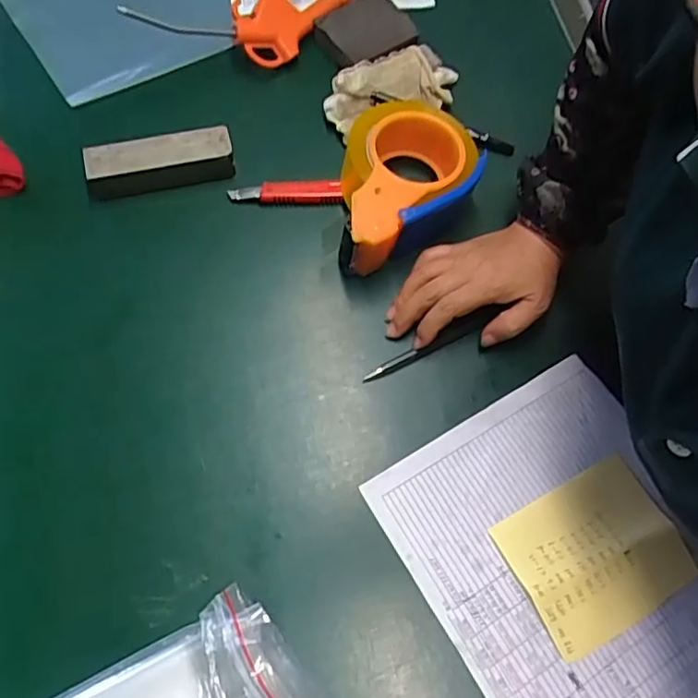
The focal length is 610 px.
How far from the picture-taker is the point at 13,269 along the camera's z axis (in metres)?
0.497

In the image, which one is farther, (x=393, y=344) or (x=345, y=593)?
(x=393, y=344)

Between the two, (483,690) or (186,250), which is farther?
(186,250)

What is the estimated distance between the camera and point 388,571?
1.379ft

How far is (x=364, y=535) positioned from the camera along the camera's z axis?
0.429m

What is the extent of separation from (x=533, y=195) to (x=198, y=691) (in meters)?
0.414

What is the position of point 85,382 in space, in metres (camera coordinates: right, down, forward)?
(-0.205, 0.026, 0.470)

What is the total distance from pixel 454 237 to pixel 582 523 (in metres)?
0.247

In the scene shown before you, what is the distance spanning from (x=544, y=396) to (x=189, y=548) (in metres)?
0.287

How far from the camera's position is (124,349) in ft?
1.590

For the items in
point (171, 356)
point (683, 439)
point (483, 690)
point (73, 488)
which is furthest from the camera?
point (171, 356)

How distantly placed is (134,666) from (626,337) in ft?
1.149

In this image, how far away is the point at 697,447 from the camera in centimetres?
24.9

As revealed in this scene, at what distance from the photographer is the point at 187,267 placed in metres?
0.514

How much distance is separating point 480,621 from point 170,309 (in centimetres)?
33.4

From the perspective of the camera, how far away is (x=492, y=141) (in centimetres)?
56.6

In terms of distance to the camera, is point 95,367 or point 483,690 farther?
point 95,367

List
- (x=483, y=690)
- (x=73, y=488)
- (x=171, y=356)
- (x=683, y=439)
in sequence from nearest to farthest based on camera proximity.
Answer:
1. (x=683, y=439)
2. (x=483, y=690)
3. (x=73, y=488)
4. (x=171, y=356)

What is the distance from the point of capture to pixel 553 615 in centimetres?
41.0

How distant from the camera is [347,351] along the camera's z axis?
48.2 cm

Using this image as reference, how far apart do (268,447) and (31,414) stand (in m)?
0.181

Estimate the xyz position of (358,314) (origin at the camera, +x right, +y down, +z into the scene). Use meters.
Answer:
(0.008, -0.028, 0.493)

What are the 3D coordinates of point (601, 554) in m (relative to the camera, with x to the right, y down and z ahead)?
(0.177, 0.144, 0.425)
